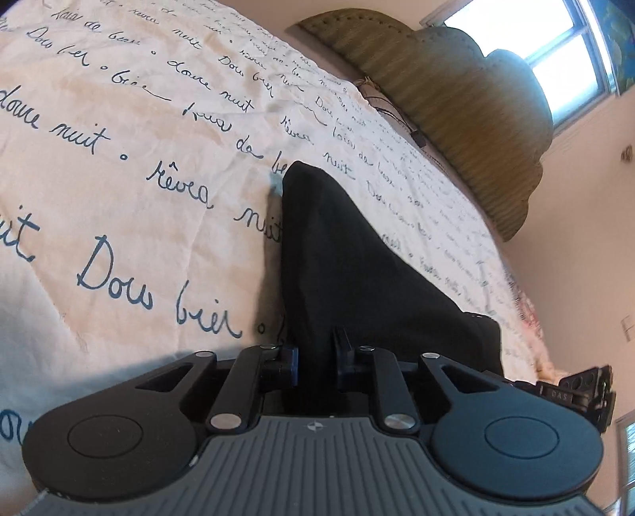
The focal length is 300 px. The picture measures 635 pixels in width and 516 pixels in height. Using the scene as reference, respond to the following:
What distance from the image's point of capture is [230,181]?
16.8 cm

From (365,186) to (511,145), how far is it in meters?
1.584

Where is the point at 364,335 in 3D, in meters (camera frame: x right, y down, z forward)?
(0.029, 0.037, 0.156)

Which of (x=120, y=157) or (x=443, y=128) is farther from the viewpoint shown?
(x=443, y=128)

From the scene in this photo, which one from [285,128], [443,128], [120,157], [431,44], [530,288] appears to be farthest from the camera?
[530,288]

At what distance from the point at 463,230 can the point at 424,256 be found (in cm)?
31.8

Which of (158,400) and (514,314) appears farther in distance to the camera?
(514,314)

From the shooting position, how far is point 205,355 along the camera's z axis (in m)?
0.096

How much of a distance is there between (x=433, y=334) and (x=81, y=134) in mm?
241

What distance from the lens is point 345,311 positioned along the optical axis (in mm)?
156

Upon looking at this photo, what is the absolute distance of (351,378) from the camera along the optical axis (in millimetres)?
103

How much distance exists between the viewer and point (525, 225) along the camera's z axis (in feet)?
6.076

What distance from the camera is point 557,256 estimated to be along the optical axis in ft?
5.329

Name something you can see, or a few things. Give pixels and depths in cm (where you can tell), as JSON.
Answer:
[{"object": "padded olive headboard", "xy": [468, 118], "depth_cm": 120.7}, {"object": "bright window", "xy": [556, 52]}]

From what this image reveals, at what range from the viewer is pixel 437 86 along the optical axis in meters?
1.092

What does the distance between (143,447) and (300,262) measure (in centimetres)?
11.8

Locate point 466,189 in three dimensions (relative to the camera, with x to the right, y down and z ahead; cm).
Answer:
(92.5, -45.6, 154.5)

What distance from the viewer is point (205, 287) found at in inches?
5.04
